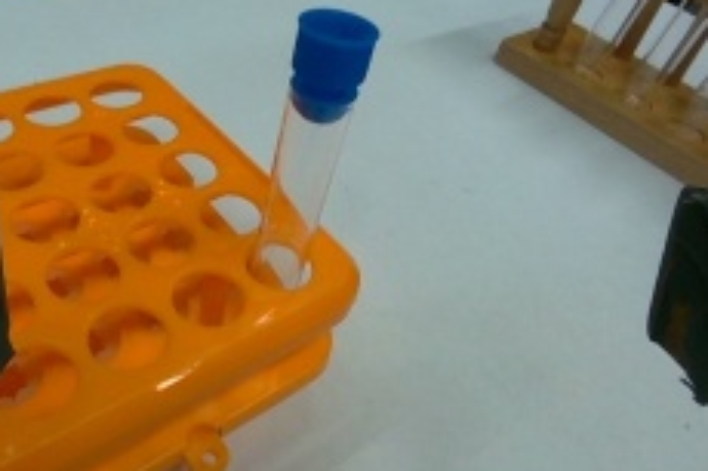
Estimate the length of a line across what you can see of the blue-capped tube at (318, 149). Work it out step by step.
True span ≈ 1.5 cm
Opposite edges: (279, 137), (341, 156)
Apparent span = sqrt((341 - 279)^2 + (156 - 137)^2) = 65 px
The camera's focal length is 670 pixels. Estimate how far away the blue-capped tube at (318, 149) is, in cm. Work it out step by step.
Depth = focal length * true span / apparent span = 670 * 1.5 / 65 = 15.5 cm
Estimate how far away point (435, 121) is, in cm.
33.1
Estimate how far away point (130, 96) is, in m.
0.262
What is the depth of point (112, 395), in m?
0.143
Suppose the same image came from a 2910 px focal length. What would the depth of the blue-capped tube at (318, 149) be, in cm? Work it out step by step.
Depth = focal length * true span / apparent span = 2910 * 1.5 / 65 = 67.2 cm
